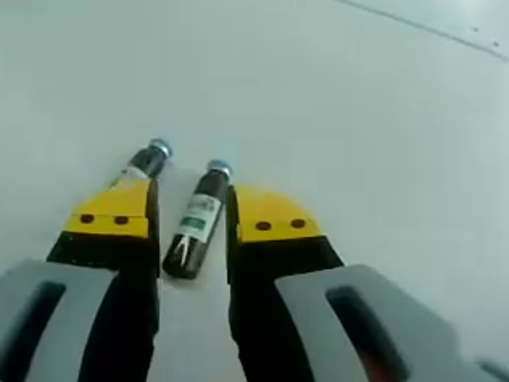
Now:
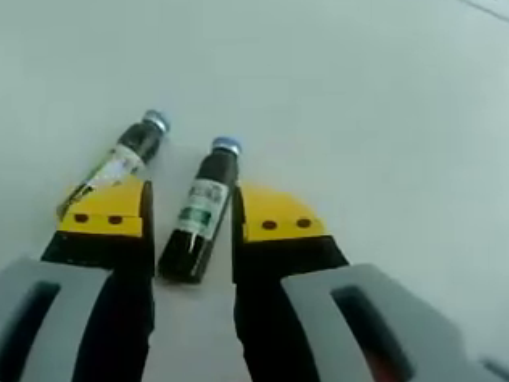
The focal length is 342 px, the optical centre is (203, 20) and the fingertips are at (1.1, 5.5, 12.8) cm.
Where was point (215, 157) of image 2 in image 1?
[210, 176]
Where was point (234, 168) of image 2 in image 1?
[225, 186]
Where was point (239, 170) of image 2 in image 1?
[230, 187]
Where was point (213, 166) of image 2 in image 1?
[208, 184]
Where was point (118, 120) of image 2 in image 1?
[123, 146]
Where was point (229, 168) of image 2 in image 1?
[221, 186]
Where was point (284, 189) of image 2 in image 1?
[278, 190]
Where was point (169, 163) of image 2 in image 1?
[172, 182]
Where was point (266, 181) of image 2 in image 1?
[260, 183]
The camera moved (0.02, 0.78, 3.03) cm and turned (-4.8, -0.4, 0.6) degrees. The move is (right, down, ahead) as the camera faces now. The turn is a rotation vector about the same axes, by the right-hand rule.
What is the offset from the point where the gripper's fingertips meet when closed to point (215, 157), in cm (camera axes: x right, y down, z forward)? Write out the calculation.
In image 1: (210, 176)
Lens distortion: too large to triangulate
Depth: about 14.3 cm
Right of the camera: about 0.5 cm
Down from the camera: about 6.1 cm
Offset = (right, down, depth) - fingertips = (0.5, 6.1, 14.3) - (1.1, 5.5, 12.8) = (-0.6, 0.6, 1.5) cm
If I closed now, would that point be between the fingertips? no
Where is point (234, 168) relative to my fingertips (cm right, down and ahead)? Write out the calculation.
In image 1: (225, 186)
Lens distortion: too large to triangulate
Depth: about 14.0 cm
Right of the camera: about 1.4 cm
Down from the camera: about 6.5 cm
Offset = (right, down, depth) - fingertips = (1.4, 6.5, 14.0) - (1.1, 5.5, 12.8) = (0.3, 1.0, 1.2) cm
If I closed now, would that point be between the fingertips? maybe
